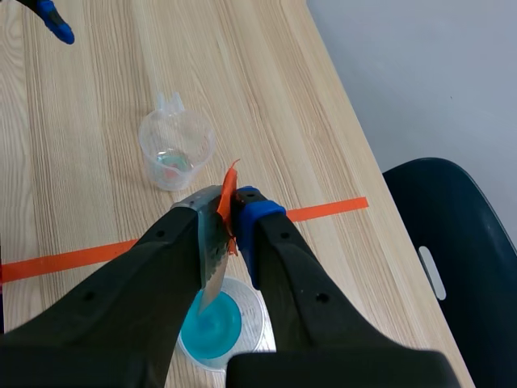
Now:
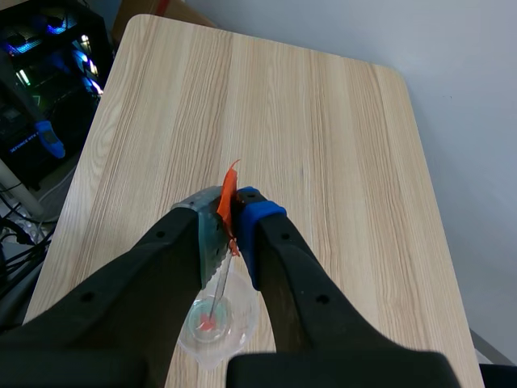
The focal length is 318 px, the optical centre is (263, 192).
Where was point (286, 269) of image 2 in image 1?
on the gripper
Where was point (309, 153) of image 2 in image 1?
[221, 31]
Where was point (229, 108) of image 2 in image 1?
out of view
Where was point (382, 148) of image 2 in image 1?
[282, 23]
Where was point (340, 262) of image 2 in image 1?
[267, 113]
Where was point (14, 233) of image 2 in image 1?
out of view
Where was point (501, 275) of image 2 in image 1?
[391, 134]
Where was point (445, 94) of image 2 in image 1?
out of view
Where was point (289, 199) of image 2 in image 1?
[213, 70]
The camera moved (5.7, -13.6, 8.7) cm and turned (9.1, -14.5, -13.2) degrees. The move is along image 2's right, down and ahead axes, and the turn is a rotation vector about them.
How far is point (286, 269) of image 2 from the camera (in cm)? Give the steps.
Match in image 1: it moves with the camera, so can't triangulate
Estimated depth ≈ 7.5 cm
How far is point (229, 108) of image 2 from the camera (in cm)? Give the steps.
Match in image 1: out of view, so can't triangulate
Estimated depth ≈ 56.7 cm
